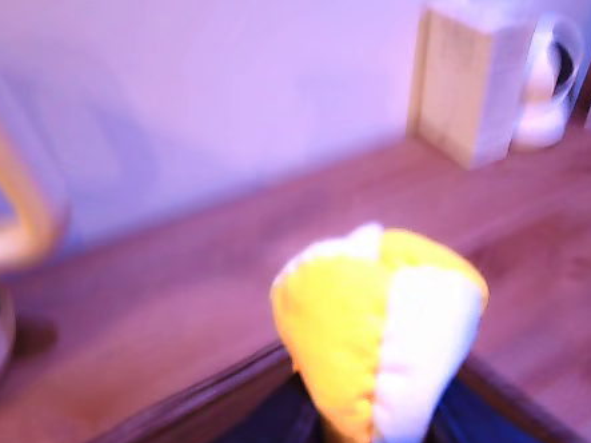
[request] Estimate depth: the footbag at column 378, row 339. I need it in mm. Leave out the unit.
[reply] 88
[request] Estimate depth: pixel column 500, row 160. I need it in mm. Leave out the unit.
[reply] 559
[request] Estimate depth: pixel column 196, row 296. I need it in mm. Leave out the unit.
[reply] 459
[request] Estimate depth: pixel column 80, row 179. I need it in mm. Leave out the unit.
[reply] 507
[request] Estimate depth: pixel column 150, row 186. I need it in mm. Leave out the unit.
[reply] 541
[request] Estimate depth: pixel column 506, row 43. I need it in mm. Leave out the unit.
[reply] 519
